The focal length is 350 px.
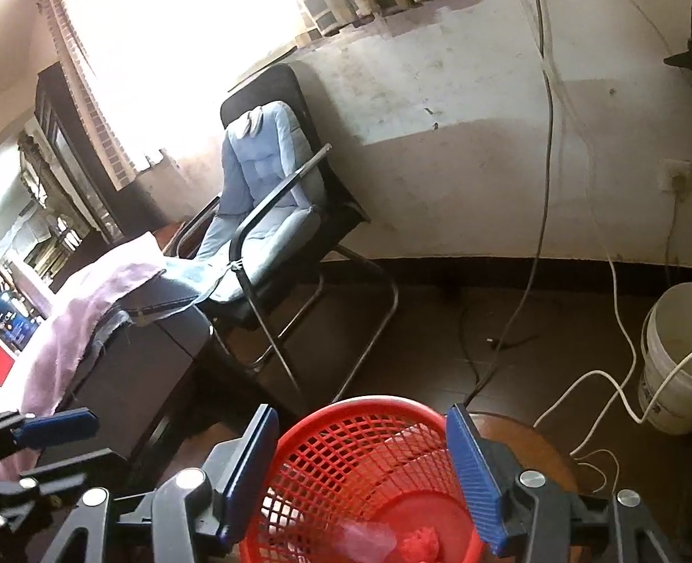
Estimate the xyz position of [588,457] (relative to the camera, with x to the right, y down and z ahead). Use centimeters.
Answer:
(53.4, 37.1, 55.0)

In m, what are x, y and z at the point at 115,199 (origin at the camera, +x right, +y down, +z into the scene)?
(-1.352, -0.518, 1.676)

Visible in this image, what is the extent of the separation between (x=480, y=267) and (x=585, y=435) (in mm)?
617

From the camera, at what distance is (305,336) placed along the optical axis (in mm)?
1339

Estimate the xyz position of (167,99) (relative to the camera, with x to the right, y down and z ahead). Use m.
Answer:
(-0.740, -0.773, 1.158)

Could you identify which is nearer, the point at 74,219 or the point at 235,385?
the point at 235,385

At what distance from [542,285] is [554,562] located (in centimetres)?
108.4

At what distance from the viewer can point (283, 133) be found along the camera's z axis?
85.0cm

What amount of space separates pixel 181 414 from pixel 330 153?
0.917 metres

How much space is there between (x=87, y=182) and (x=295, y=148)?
172.9 cm

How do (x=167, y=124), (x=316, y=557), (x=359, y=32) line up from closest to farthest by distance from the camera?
(x=316, y=557), (x=359, y=32), (x=167, y=124)

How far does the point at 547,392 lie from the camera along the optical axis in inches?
28.79

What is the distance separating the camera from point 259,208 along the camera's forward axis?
75.2cm

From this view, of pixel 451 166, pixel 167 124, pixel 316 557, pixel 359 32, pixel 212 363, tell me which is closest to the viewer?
pixel 316 557

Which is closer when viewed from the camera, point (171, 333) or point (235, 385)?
point (171, 333)

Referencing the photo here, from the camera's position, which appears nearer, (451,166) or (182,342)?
(182,342)

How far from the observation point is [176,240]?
43.04 inches

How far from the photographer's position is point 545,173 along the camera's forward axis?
0.735 metres

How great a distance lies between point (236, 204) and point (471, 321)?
879 millimetres

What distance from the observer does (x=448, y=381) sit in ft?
2.974

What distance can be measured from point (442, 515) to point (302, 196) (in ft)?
2.482

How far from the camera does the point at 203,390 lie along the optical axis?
0.347m

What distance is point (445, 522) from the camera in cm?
30.8
